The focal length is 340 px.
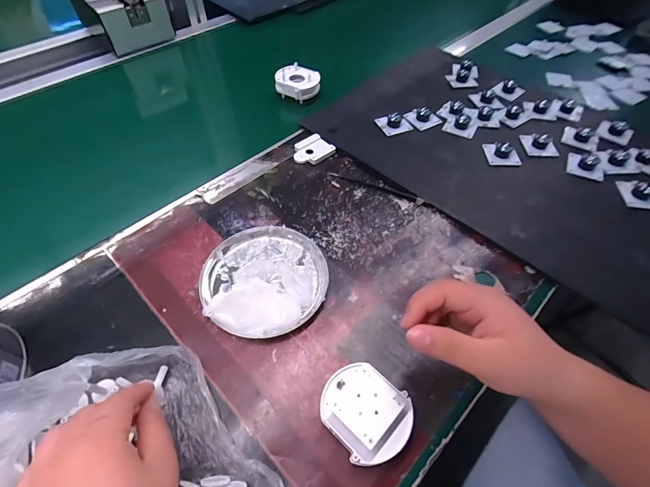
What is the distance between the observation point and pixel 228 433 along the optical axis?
28.0 cm

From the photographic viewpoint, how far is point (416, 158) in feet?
1.603

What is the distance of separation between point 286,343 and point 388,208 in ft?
0.686

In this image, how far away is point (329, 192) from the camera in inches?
17.46

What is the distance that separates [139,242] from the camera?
15.38 inches

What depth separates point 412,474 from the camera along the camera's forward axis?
0.267 m

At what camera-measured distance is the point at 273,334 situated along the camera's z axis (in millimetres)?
321

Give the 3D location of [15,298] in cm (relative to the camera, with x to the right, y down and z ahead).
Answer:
(-30.5, 5.4, 34.0)

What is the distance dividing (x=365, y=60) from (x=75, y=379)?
79.3 centimetres

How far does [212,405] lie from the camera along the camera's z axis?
0.940ft

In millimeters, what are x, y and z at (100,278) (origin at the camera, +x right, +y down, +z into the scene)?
(-237, 37, 363)

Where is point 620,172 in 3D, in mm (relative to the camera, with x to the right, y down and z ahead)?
(396, -95, 462)

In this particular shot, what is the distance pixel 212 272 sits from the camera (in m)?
0.369

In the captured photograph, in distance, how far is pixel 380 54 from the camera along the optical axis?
0.776m

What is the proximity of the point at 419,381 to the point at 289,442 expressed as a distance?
122 millimetres

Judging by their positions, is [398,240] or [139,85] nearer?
[398,240]

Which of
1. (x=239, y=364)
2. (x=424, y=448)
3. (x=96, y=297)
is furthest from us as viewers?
(x=96, y=297)

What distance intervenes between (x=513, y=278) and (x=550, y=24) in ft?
2.313

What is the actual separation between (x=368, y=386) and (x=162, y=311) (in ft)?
0.705

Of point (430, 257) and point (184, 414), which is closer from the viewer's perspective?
point (184, 414)

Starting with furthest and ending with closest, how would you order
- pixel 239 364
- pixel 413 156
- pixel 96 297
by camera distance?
pixel 413 156 → pixel 96 297 → pixel 239 364

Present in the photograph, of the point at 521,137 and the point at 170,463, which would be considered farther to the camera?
the point at 521,137

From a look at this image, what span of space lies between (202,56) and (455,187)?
2.319ft
